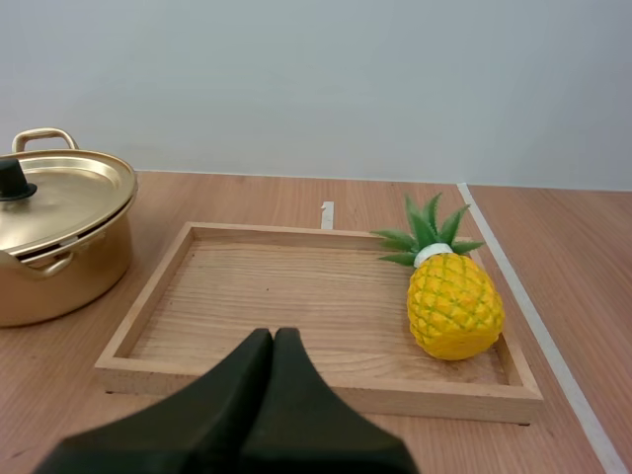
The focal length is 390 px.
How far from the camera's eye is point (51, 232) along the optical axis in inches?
10.14

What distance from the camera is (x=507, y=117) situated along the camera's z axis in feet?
1.41

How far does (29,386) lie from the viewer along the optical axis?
0.24 metres

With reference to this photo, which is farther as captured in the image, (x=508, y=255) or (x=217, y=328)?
(x=508, y=255)

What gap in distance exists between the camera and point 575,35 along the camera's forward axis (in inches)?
14.88

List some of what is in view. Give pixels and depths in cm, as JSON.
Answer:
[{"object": "small yellow pineapple", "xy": [452, 305], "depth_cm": 22.4}, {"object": "wooden tray", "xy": [276, 296], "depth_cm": 30.1}]

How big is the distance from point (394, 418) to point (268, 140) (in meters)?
0.34

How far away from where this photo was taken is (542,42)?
38.4 cm

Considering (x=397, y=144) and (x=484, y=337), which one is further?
(x=397, y=144)

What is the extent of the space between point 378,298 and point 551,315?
137mm

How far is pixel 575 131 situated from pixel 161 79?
0.47 meters

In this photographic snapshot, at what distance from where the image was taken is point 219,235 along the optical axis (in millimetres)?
353

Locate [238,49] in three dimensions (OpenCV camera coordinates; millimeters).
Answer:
(-85, -201, 404)

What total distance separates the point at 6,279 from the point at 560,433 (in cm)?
34.8

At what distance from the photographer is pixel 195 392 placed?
7.3 centimetres

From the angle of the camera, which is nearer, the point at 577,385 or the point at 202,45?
the point at 577,385

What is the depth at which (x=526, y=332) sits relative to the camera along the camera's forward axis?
0.29m

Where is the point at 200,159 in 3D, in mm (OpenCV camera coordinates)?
(-148, -102, 482)
